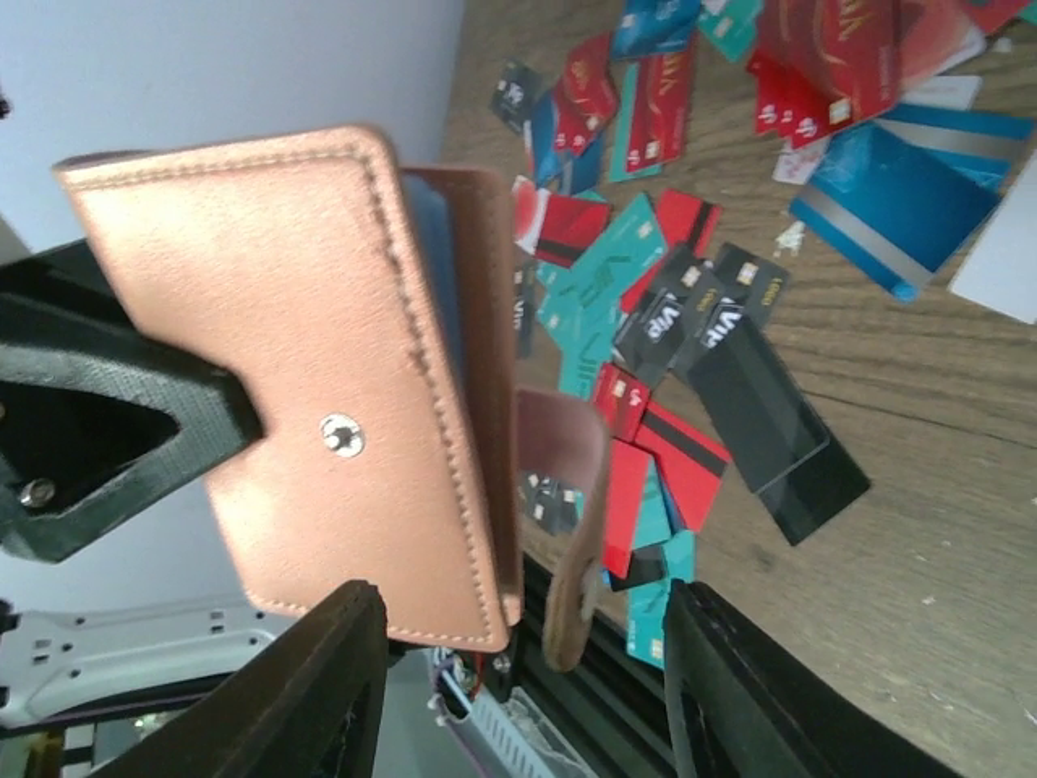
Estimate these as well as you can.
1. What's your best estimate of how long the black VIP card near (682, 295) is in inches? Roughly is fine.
3 in
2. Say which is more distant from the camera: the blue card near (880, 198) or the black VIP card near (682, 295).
the black VIP card
